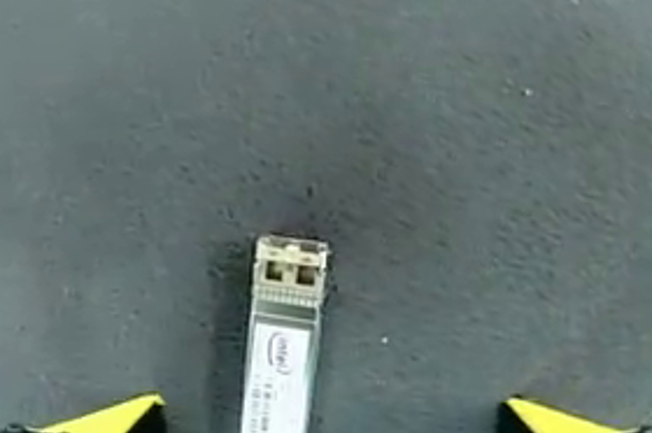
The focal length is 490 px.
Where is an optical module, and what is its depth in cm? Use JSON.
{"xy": [280, 396], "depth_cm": 9.7}
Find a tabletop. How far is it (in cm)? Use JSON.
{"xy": [541, 31], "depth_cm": 10.3}
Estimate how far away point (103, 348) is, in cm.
10.9
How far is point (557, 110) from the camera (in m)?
0.103
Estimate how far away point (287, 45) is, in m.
0.107
